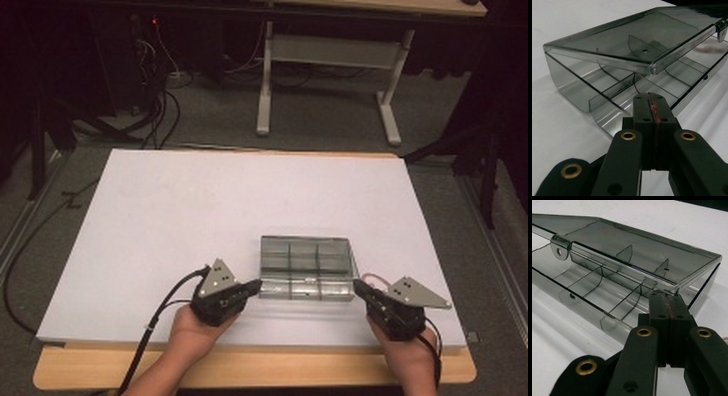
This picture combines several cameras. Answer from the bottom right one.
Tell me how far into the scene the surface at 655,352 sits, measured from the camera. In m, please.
around 0.059 meters
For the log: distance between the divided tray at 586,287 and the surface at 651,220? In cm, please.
around 23.3 centimeters
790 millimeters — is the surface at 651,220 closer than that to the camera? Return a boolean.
true
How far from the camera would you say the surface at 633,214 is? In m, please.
around 0.399 meters
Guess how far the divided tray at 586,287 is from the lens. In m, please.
around 0.225 meters
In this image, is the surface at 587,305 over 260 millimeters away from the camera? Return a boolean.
false
